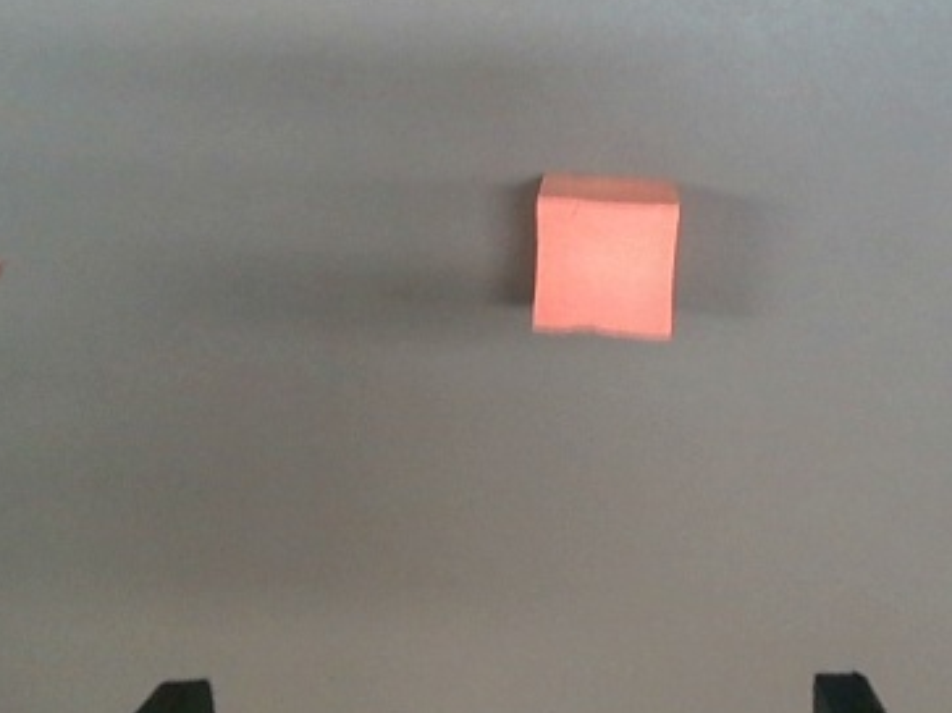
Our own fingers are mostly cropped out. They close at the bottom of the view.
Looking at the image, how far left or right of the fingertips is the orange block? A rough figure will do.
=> right: 0.02 m
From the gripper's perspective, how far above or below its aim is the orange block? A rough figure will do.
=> up: 0.06 m
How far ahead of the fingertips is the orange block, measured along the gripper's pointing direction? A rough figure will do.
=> about 0.29 m
